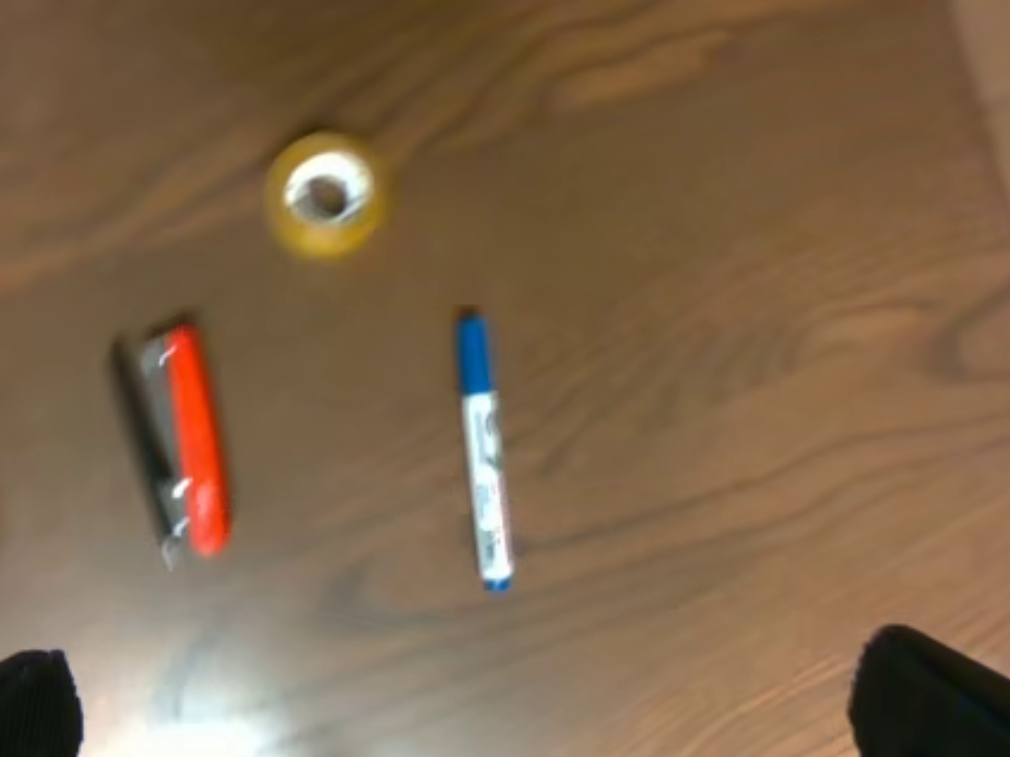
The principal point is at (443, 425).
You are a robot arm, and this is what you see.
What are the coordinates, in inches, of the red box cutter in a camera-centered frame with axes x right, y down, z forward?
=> (-5.2, -0.6, 14.7)
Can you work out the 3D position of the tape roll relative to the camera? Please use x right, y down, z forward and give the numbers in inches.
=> (-2.3, -4.6, 15.3)
